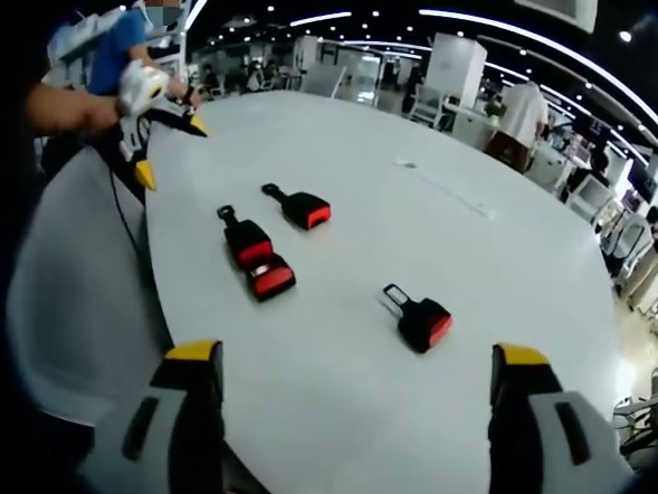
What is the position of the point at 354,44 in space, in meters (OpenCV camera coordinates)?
(0.505, -4.891, 4.108)

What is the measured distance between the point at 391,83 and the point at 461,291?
557.9cm

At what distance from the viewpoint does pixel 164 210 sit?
0.367m

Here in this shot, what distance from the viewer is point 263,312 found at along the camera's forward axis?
0.813 feet

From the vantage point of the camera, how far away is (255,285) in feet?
0.792

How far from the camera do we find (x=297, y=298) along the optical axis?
264mm

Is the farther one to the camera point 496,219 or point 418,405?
point 496,219

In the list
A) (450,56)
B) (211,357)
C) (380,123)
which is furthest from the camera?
(450,56)

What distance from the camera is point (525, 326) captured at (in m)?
0.239

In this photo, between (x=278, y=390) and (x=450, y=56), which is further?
(x=450, y=56)

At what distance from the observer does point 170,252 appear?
297 mm

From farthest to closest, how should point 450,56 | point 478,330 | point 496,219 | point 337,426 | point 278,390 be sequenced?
1. point 450,56
2. point 496,219
3. point 478,330
4. point 278,390
5. point 337,426

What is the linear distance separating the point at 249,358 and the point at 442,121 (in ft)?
11.007

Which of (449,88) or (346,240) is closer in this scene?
(346,240)

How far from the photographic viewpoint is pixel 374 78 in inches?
171.84

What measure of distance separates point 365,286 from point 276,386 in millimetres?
156

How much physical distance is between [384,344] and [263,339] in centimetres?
12.7

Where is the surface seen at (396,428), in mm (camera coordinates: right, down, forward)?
(58, 168, 164)

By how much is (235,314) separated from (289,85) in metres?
5.623

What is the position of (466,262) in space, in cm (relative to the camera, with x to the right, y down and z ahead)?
(21.5, 2.4, 32.6)

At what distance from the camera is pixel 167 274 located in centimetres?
26.9

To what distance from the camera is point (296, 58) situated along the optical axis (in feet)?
13.554

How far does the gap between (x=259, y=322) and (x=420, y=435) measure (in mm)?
202
